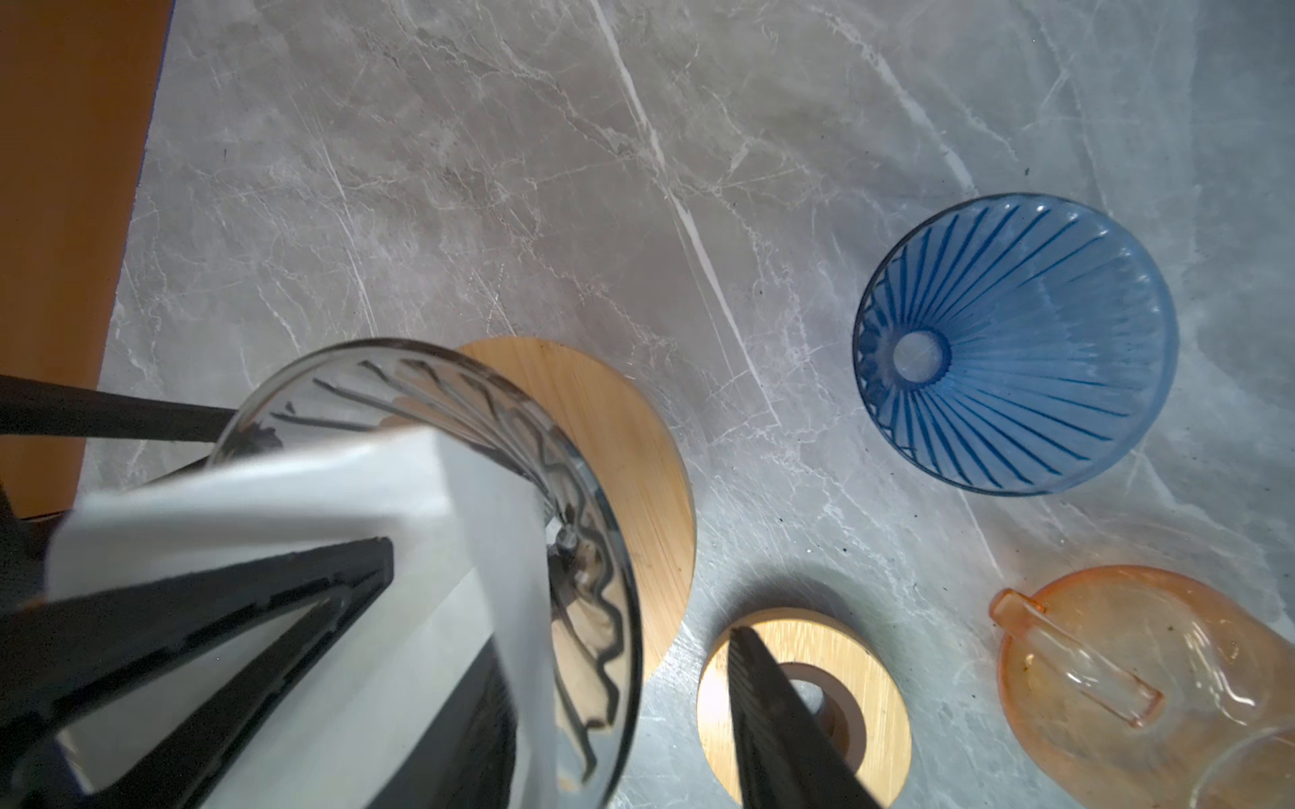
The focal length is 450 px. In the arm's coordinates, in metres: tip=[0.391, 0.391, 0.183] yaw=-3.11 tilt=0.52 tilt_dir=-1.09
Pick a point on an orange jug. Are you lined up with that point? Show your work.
Orange jug: pixel (1121, 636)
Spot straight below the gripper: (626, 650)
Gap right in the picture ≈ 0.194 m
Gap up in the picture ≈ -0.058 m (measured parallel to the ground, though from here the point appears above the landing spot)
Picture right, in the arm's axes = (cos(yaw), sin(yaw)) = (cos(-3.11), sin(-3.11)) = (-1.000, -0.032)
Picture up, in the arm's axes = (-sin(yaw), cos(yaw)) = (0.032, -1.000)
Move = gap right * picture right + gap up * picture up = 0.194 * (-1.000, -0.032) + (-0.058) * (0.032, -1.000) = (-0.196, 0.052) m
Goal = tip + move = (0.391, 0.391) + (-0.196, 0.052) = (0.195, 0.443) m
Distance to move = sqrt((-0.196)^2 + 0.052^2) = 0.203 m
Lined up (within 0.02 m)? 0.203 >= 0.02, so no
